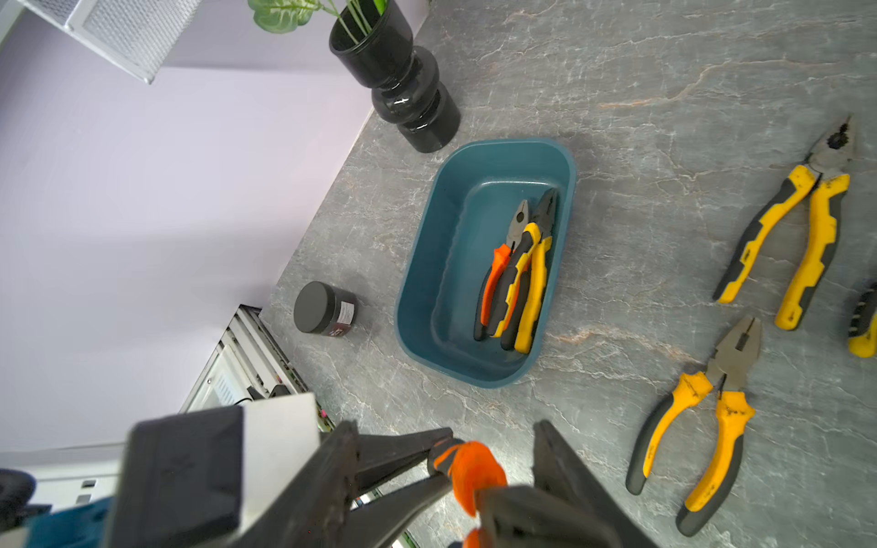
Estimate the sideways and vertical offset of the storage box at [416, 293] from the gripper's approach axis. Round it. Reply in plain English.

To center the storage box at [416, 293] on the tool axis, the gripper moves 3 cm left and 10 cm down.

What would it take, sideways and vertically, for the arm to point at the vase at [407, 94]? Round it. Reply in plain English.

5 cm left and 10 cm up to line up with the vase at [407, 94].

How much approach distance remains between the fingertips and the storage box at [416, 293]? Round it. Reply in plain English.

Still 25 cm.

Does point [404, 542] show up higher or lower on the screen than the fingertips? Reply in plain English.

In the image, point [404, 542] appears lower than the fingertips.

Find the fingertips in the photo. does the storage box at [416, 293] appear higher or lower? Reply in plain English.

The storage box at [416, 293] is higher in the photo.

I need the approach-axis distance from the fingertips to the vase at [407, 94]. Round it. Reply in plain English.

Approx. 38 cm.

